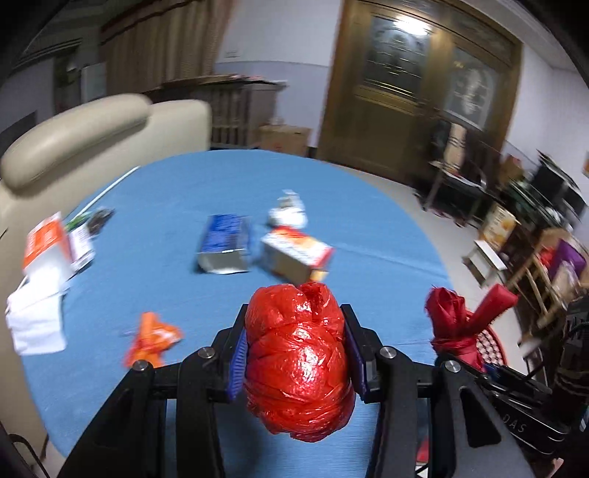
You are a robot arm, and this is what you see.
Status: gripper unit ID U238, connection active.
<question>Tell me the distance from the viewpoint to the crumpled red plastic bag at column 298, row 360. Use inches. Digits only.</question>
<answer>3.2</answer>
<question>For this image, determine the depth of the orange wrapper at column 151, row 338. Use inches. Digits only.</question>
<answer>7.3</answer>
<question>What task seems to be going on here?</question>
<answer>The gripper seems to be picking up or moving a red plastic bundle.</answer>
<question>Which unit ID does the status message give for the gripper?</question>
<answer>The status message gives the gripper unit ID as U238.</answer>
<question>Of the surface at column 416, row 155 and the crumpled white wrapper at column 287, row 211, which is a longer way from the camera?</question>
<answer>surface at column 416, row 155</answer>
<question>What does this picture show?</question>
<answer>A black gripper holds a shiny red plastic bundle over a blue surface scattered with small boxes and crumpled items, in a room with a large brown door.</answer>
<question>How far away does the blue table at column 368, row 206 sit from the point where this was shot in inches? Digits only.</question>
<answer>19.6</answer>
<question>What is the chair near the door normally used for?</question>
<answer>It is normally used for sitting on.</answer>
